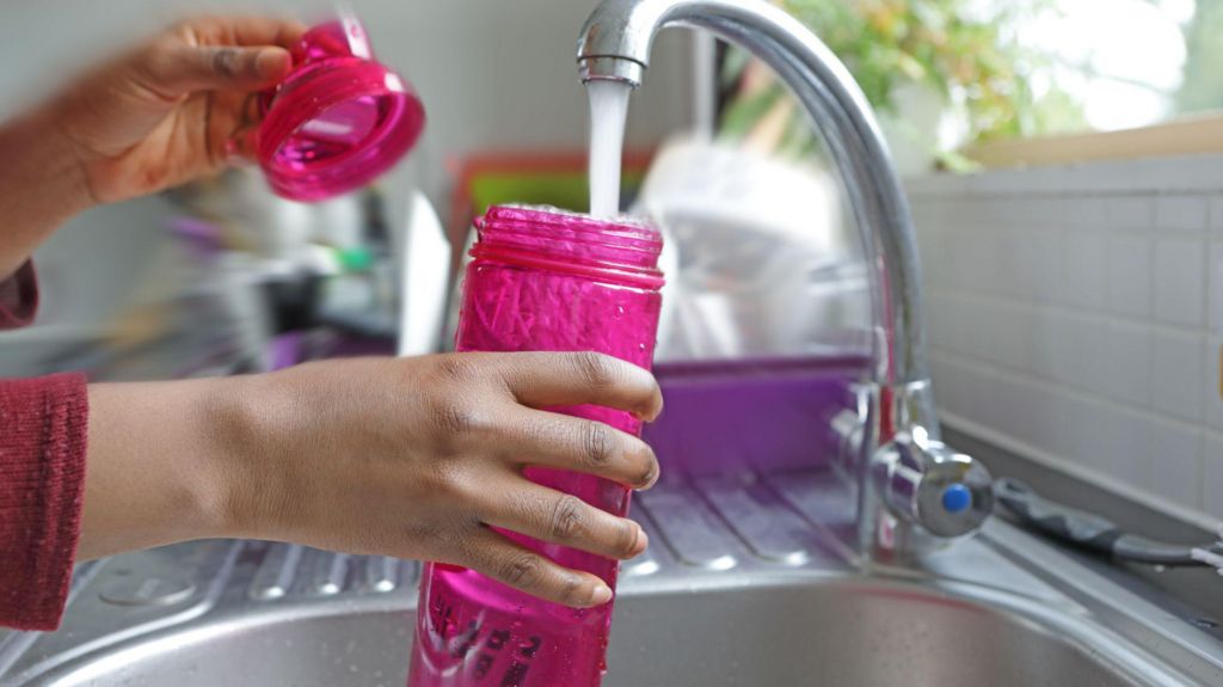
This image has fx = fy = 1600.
Could you tell me the width of the pink bottle lid at <336, 117>?
=> ~7.5cm
